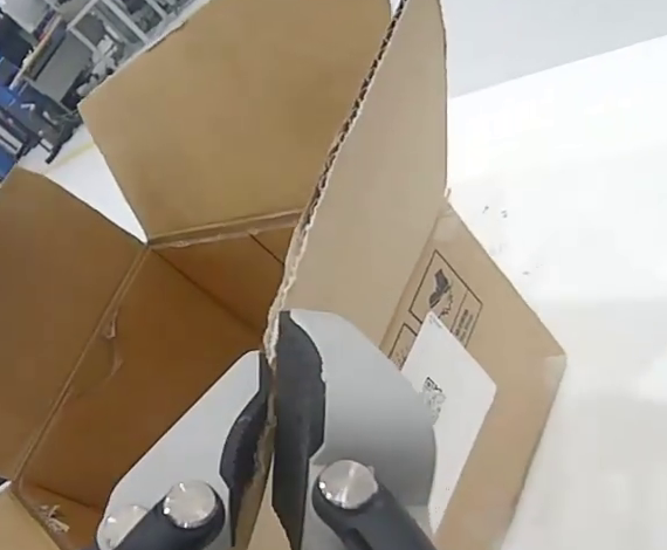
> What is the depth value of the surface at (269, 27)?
29.0 centimetres
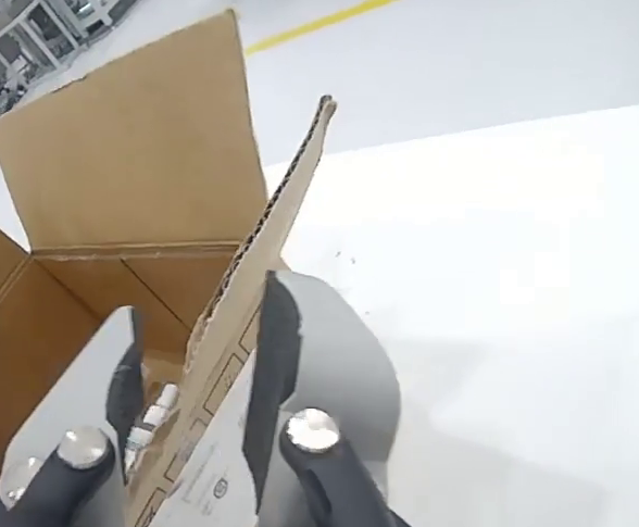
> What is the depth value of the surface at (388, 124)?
169.8 centimetres
